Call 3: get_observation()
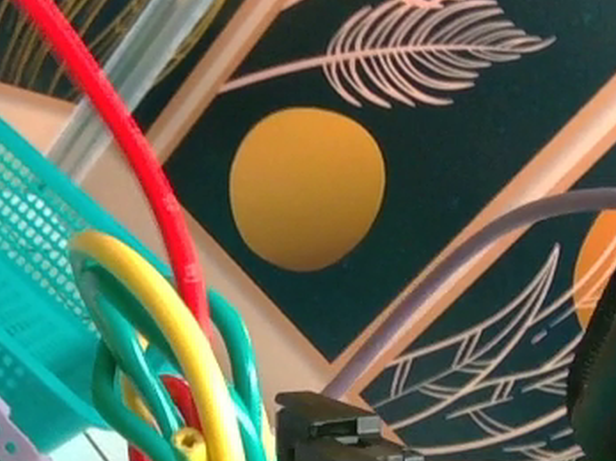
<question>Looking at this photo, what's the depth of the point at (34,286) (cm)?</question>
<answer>roughly 65.1cm</answer>
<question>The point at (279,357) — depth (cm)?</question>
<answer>roughly 77.5cm</answer>
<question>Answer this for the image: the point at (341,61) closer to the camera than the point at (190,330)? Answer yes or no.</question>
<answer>no</answer>
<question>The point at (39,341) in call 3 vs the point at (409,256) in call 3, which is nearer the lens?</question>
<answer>the point at (39,341) in call 3</answer>
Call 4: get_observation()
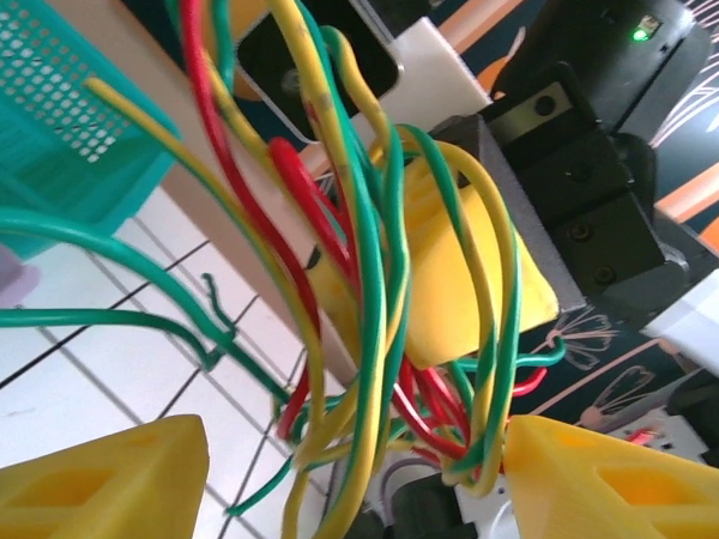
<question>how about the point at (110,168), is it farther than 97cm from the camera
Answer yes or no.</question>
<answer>no</answer>
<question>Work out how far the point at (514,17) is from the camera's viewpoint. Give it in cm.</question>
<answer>roughly 56.6cm</answer>
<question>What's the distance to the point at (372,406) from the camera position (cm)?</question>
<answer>roughly 7.6cm</answer>
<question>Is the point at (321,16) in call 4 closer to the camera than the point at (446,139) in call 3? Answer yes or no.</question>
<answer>yes</answer>
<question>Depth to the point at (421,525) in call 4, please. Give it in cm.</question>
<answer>roughly 40.7cm</answer>
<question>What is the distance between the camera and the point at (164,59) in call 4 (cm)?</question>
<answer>roughly 62.7cm</answer>
